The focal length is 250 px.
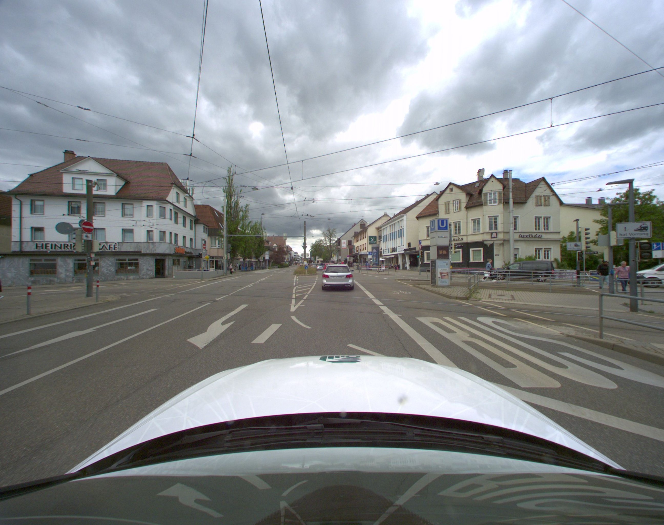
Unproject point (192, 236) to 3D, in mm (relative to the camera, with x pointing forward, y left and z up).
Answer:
(41014, 23751, 3963)

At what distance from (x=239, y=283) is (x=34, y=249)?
25897 mm

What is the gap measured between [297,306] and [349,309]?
75.7 inches

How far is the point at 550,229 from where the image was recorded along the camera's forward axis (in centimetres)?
3149

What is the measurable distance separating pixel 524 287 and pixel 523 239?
20.6m

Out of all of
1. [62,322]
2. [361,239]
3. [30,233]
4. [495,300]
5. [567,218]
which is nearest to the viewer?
[62,322]

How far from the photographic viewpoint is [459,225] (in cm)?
3680

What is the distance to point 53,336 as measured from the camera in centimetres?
592

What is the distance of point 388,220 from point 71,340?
6142 centimetres

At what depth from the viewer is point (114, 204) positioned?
2912 centimetres

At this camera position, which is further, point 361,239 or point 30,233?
point 361,239

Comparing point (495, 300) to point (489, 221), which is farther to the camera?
point (489, 221)

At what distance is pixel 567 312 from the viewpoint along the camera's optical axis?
7.64 m

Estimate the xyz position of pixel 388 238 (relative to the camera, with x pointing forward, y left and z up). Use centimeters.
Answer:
(5482, -1139, 486)

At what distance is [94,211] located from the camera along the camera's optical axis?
94.7 feet

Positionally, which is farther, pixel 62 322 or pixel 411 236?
pixel 411 236

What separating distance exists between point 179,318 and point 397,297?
27.1 feet

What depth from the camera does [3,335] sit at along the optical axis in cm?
617

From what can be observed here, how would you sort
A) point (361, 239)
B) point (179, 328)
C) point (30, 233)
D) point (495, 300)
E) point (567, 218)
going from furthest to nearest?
point (361, 239)
point (567, 218)
point (30, 233)
point (495, 300)
point (179, 328)

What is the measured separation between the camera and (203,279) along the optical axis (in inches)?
1089

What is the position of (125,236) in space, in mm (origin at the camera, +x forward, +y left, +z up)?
(29528, 25152, 2809)

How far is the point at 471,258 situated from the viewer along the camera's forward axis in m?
32.8

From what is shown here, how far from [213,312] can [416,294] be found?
29.0 ft
